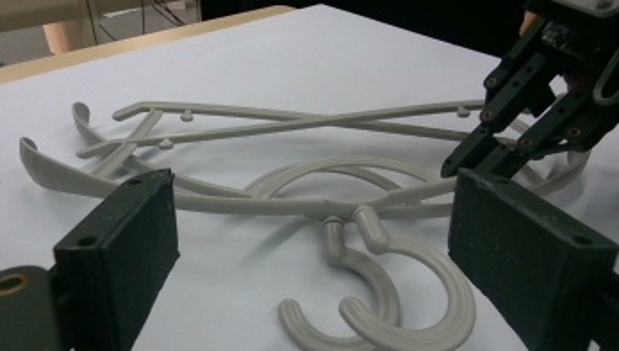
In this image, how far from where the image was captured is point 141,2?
1583 millimetres

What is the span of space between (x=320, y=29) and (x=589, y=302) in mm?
555

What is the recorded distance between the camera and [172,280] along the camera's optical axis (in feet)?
0.689

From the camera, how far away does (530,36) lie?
0.236 meters

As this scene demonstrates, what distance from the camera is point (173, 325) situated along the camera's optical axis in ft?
0.624

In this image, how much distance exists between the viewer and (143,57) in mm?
436

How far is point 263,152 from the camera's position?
31.4cm

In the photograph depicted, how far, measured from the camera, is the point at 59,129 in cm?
30.8

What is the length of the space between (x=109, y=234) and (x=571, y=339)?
8.5cm

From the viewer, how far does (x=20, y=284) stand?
59mm

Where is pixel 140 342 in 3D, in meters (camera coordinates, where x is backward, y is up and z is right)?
(-0.180, -0.080, -0.081)

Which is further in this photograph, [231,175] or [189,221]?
[231,175]

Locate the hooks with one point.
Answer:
(391, 319)

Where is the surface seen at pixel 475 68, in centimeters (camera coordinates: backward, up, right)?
(-50.1, 13.7, 21.0)

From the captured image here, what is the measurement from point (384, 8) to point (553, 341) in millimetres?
1151

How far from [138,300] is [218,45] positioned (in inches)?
18.18

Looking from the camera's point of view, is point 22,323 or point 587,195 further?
point 587,195

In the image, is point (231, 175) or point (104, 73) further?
point (104, 73)
